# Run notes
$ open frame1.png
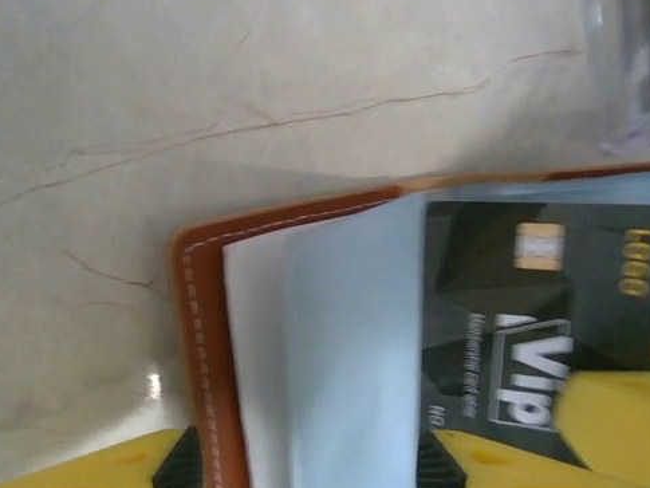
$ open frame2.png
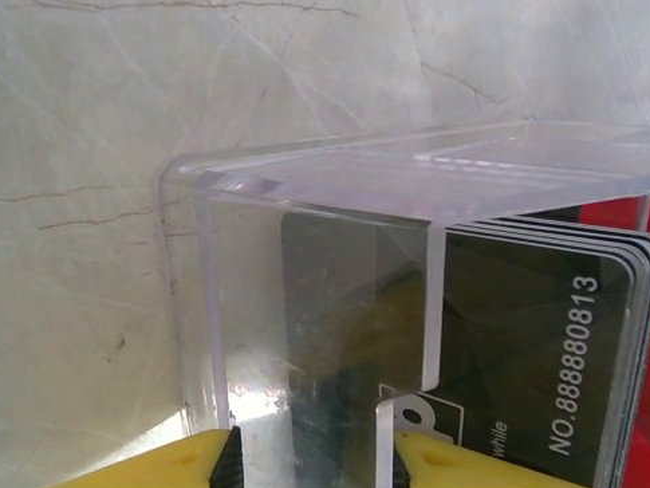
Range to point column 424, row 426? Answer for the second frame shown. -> Approx. 87 mm
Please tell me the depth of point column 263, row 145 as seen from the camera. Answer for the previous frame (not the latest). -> Approx. 105 mm
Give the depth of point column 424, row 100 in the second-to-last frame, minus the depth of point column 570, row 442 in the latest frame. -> 53 mm
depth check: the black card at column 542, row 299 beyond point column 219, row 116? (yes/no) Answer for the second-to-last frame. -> Yes
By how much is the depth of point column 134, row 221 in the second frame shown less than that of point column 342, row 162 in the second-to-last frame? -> 30 mm
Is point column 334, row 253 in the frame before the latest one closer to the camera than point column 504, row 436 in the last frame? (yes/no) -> No
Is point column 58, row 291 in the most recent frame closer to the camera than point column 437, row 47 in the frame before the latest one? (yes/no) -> Yes
